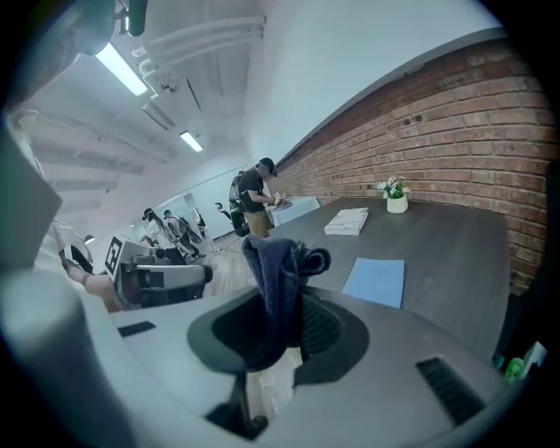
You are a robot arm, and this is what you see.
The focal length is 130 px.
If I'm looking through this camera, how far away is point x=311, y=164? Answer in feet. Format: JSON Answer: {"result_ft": 4.9}
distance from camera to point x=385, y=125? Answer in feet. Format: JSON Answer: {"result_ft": 1.8}
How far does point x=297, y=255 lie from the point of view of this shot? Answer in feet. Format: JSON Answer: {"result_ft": 0.3}
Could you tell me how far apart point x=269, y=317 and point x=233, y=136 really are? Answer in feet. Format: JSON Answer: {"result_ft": 15.5}
